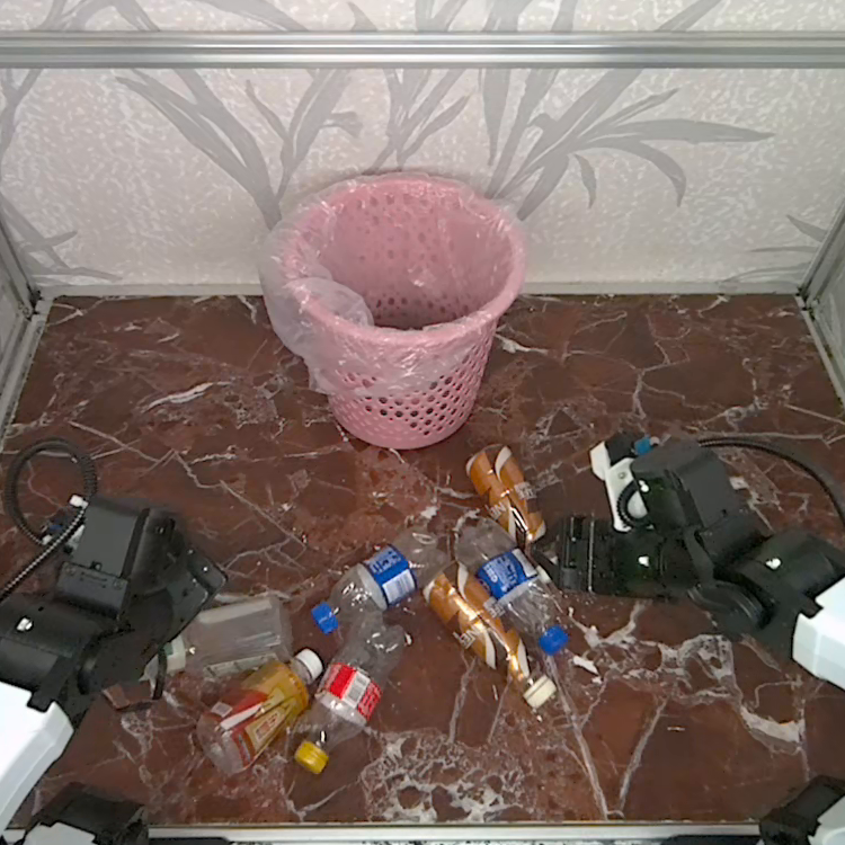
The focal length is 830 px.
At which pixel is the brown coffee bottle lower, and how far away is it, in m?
(452, 593), 0.873 m
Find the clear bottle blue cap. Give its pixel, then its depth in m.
(387, 578), 0.890 m
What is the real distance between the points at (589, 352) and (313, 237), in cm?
45.6
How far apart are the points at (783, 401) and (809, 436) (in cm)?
5.8
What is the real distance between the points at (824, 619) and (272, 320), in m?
0.618
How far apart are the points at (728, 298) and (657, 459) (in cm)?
68.9
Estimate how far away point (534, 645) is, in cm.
89.1
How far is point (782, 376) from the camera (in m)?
1.146
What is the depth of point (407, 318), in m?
1.162
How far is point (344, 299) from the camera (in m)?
0.885
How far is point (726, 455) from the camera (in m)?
1.060
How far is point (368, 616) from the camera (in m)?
0.873
